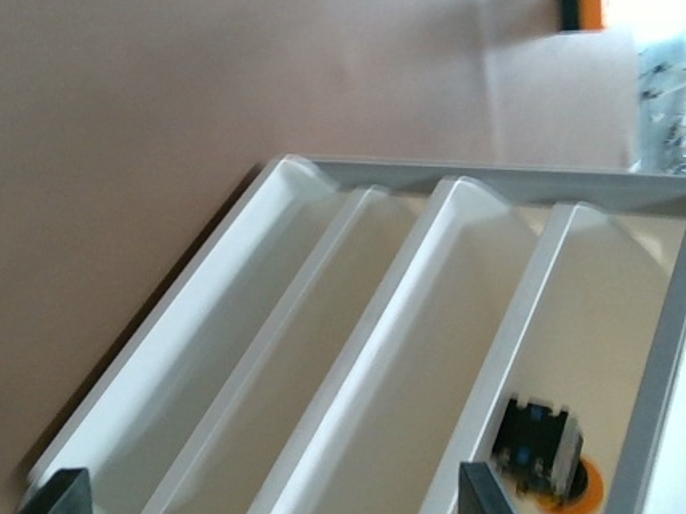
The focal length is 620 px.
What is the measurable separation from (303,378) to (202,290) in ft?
0.295

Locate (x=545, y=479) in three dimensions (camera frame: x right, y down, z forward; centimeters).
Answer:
(9.4, 10.3, 29.3)

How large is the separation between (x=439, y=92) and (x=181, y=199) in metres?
0.359

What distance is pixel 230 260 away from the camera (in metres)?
0.412

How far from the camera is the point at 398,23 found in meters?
0.574

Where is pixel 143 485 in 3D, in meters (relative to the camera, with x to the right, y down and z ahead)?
(-0.115, 0.132, 0.354)

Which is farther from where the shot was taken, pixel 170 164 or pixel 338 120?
pixel 338 120

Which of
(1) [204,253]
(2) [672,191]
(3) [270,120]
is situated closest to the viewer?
(2) [672,191]

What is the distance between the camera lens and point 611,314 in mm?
360

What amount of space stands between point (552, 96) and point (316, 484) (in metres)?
0.809

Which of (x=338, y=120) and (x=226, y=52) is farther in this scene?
(x=338, y=120)

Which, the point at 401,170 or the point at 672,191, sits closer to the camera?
the point at 672,191

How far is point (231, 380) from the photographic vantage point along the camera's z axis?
0.367 metres

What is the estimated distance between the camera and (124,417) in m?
0.359

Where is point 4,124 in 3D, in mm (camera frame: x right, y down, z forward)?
(-168, -66, 299)

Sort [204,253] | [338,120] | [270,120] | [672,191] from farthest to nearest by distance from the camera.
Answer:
[338,120]
[270,120]
[204,253]
[672,191]

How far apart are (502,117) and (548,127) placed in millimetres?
187

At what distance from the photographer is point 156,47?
36.5cm

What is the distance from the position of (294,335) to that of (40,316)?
0.144 metres

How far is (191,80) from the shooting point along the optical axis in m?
0.389

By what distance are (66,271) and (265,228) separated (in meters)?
0.142

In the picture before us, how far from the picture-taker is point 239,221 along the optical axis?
41.4 cm

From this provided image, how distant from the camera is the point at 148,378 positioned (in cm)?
37.1
